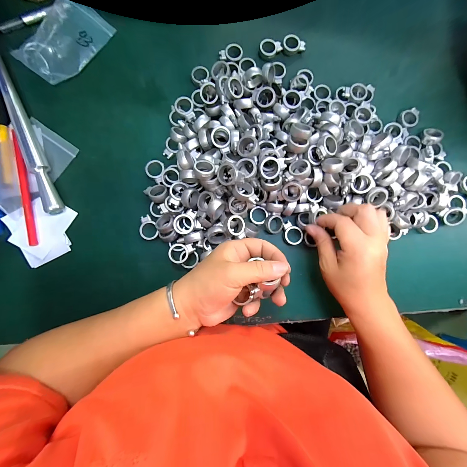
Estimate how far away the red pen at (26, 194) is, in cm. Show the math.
Edge pixels: (13, 129), (32, 246)
Real size across the view ≈ 15.6 cm
Size in pixels = √((32 − 13)² + (246 − 129)²) = 119 px
Focal length ≈ 220 px
Distance from the camera = focal length × real size / size in pixels = 220 × 15.6 / 119 = 28.8 cm
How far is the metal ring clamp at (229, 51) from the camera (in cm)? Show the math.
Edge pixels: (219, 52), (243, 52)
Real size across the view ≈ 3.5 cm
Size in pixels = 243 − 219 = 24 px
Distance from the camera = focal length × real size / size in pixels = 220 × 3.5 / 24 = 32.1 cm
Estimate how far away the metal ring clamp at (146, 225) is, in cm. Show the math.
Edge pixels: (148, 214), (148, 240)
Real size across the view ≈ 3.5 cm
Size in pixels = 240 − 214 = 26 px
Distance from the camera = focal length × real size / size in pixels = 220 × 3.5 / 26 = 29.6 cm
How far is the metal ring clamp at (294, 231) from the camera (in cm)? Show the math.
Edge pixels: (289, 220), (289, 245)
Real size across the view ≈ 3.4 cm
Size in pixels = 245 − 220 = 25 px
Distance from the camera = focal length × real size / size in pixels = 220 × 3.4 / 25 = 29.9 cm
